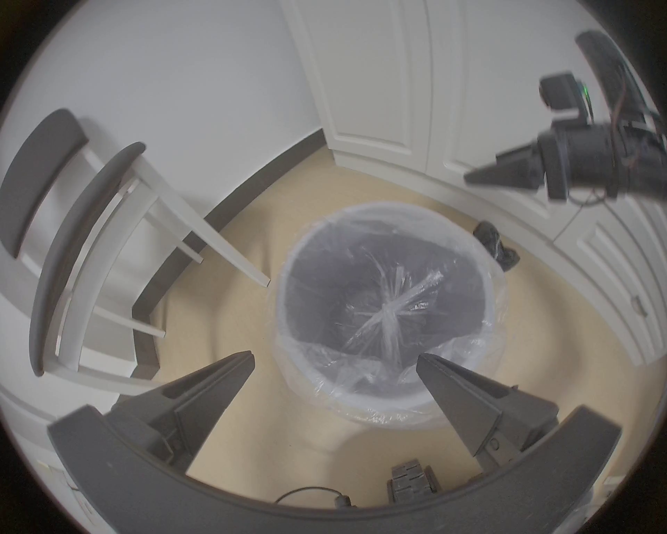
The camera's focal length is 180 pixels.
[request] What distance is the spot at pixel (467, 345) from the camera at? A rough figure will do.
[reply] 5 inches
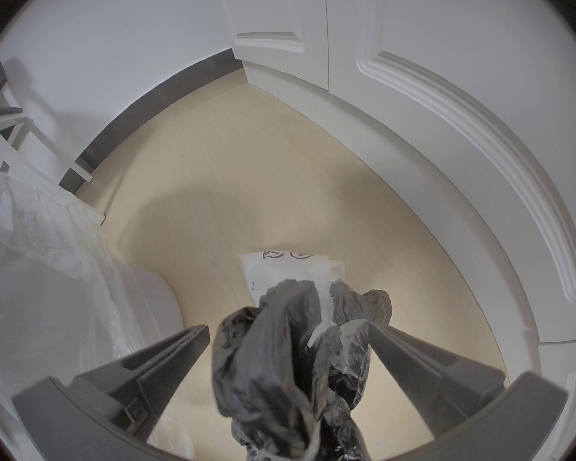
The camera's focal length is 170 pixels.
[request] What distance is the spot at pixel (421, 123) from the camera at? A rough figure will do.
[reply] 5 inches
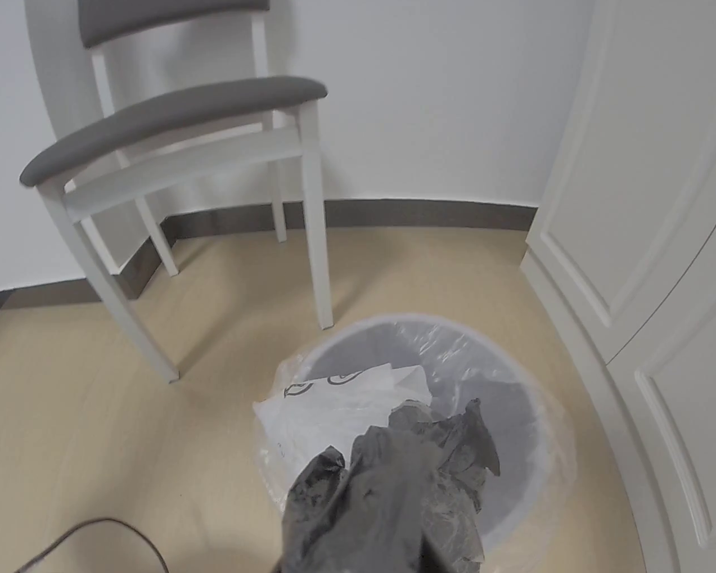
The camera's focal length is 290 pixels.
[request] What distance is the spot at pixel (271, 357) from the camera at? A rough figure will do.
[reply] 21 inches
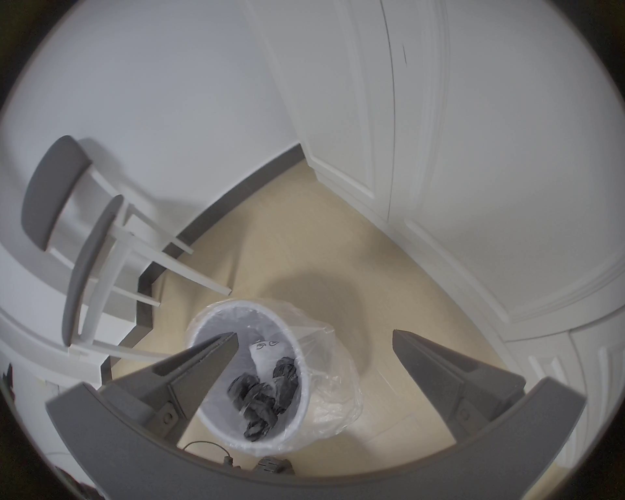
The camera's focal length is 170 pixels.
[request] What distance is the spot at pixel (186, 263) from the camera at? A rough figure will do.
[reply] 28 inches
